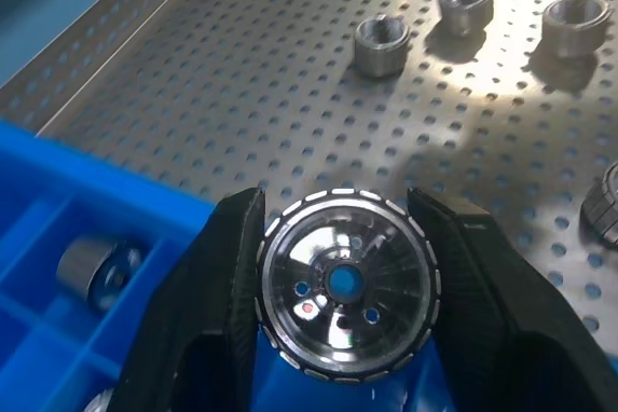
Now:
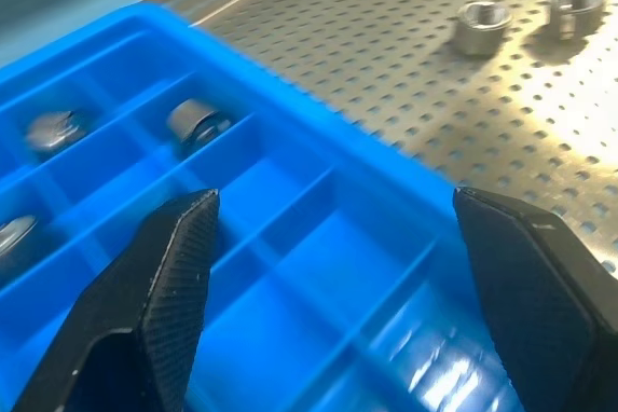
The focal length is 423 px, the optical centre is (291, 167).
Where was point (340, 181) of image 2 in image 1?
hidden
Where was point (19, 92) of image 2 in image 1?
out of view
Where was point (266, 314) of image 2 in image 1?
out of view
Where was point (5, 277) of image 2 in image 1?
out of view
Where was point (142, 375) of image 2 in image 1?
on the gripper
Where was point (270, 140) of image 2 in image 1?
hidden
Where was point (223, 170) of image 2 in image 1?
hidden
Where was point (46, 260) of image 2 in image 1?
out of view
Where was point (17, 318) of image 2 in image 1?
out of view
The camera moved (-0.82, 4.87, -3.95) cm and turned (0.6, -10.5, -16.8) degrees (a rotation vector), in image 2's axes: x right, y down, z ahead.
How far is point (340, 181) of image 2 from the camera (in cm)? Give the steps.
In image 1: hidden, so can't triangulate
Estimated depth ≈ 18.8 cm
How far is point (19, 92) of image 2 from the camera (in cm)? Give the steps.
In image 1: out of view, so can't triangulate
Estimated depth ≈ 24.2 cm
